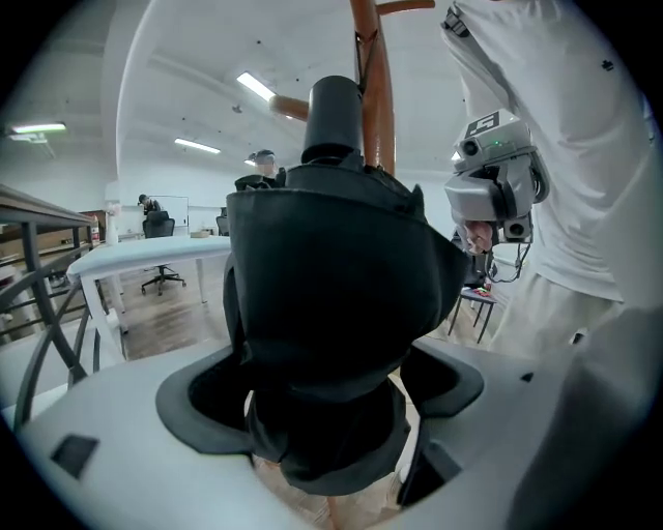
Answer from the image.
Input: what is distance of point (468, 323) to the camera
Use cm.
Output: 146.2
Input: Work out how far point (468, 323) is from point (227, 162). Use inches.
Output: 274.3
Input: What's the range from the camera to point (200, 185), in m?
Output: 3.688
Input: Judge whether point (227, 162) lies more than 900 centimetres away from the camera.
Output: no
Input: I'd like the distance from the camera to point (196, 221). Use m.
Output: 3.881
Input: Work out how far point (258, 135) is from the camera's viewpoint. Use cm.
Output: 350.1
